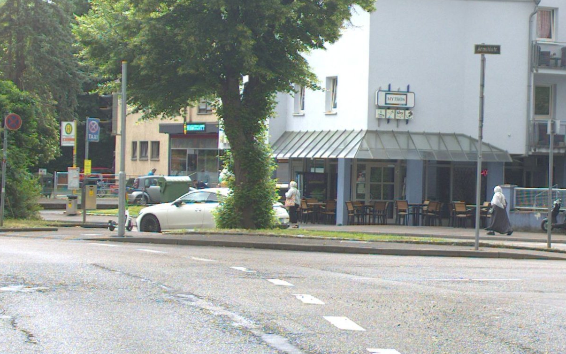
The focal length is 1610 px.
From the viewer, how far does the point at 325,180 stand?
6317 cm

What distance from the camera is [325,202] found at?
60291 millimetres

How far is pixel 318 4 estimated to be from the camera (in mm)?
37447

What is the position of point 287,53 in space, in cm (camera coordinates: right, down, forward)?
(12, -298, 3909)

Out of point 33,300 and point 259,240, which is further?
point 259,240

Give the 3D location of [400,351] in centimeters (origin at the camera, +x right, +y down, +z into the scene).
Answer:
(101, 149, 1373)

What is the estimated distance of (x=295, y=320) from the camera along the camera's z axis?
1641 cm

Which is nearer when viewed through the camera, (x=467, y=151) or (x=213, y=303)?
(x=213, y=303)

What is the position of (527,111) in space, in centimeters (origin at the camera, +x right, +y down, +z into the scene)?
(885, -236, 5803)

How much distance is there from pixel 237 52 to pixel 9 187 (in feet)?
31.9

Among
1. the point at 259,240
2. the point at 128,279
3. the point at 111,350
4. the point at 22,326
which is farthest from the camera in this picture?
the point at 259,240

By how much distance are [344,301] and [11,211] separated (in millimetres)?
26494

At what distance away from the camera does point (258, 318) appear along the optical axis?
1653 cm

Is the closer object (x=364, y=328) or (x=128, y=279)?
(x=364, y=328)

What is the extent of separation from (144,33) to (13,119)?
24.4ft

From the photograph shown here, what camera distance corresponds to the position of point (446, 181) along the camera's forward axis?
215 feet

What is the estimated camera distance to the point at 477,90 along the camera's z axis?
57.9 m

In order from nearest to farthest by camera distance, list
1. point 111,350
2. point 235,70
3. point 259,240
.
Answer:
point 111,350, point 259,240, point 235,70

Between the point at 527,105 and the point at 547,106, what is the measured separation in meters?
1.15

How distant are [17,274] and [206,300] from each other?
504 centimetres

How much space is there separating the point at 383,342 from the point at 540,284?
32.8 feet

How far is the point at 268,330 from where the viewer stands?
15.2m

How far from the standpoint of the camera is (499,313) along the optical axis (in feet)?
59.2
